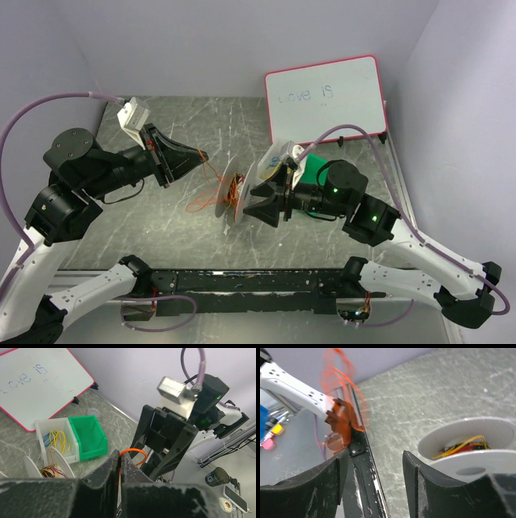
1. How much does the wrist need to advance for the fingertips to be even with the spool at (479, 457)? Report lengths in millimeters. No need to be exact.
roughly 53 mm
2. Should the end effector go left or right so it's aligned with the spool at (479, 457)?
right
